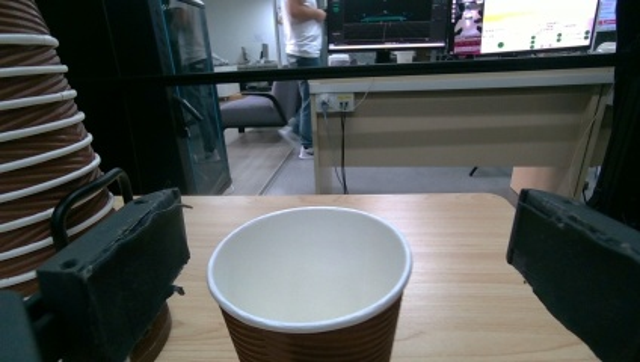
(1) What's the range from the camera to the surface at (225,124) (m)?
Solution: ~3.3 metres
(2) If you measured from the camera, would the surface at (491,136) or the cup at (308,278) be closer?
Solution: the cup at (308,278)
(3) Would you say the surface at (547,231) is behind the surface at (461,36), depth-wise, from the camera's view? True or false?
Solution: false
(4) Does the surface at (267,243) lie farther from the camera than the surface at (554,95)? True or false?
Solution: false
(5) Which would the camera see as farther away: the desk at (459,122) or the surface at (352,39)?
Solution: the surface at (352,39)
(6) how far the desk at (459,122) from the surface at (554,95)
(Unit: m)
Solution: ~0.4 metres
(7) How far is the surface at (461,36) away from the cup at (308,278) (m)?
Solution: ~1.8 metres
